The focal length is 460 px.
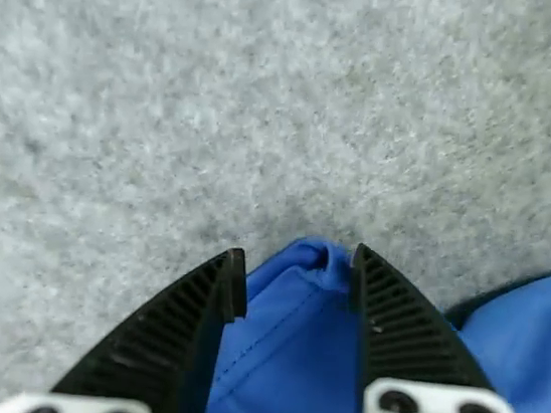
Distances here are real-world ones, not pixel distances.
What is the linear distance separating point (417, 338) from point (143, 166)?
0.081 metres

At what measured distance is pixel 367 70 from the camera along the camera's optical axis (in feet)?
0.388

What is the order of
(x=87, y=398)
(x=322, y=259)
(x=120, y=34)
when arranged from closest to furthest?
1. (x=87, y=398)
2. (x=120, y=34)
3. (x=322, y=259)

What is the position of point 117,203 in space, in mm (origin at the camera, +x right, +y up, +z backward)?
(-45, 1, -129)

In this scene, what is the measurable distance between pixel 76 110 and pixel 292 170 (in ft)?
0.196

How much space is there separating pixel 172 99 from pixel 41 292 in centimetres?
7.4

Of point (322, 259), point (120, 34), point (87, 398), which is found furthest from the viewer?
point (322, 259)

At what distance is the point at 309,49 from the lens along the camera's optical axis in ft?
0.377

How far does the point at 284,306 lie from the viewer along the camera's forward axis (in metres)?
0.137

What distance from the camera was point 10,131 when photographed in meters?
0.119

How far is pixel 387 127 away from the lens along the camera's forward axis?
0.126 meters

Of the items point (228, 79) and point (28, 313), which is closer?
point (228, 79)

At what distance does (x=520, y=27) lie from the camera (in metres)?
0.117

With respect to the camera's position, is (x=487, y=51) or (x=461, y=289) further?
(x=461, y=289)

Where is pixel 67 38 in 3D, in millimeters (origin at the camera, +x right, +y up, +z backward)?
(-51, 41, -109)

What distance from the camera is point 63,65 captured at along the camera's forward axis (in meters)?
0.112

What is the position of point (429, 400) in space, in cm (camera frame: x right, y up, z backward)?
(2.5, -3.2, -7.7)

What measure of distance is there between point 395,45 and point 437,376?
0.256ft

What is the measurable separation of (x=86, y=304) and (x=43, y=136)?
5.4cm

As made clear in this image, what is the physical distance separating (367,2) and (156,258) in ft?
0.301

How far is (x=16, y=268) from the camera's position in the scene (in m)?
0.136

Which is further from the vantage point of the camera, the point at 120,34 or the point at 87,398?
the point at 120,34

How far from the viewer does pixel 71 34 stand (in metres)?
0.109
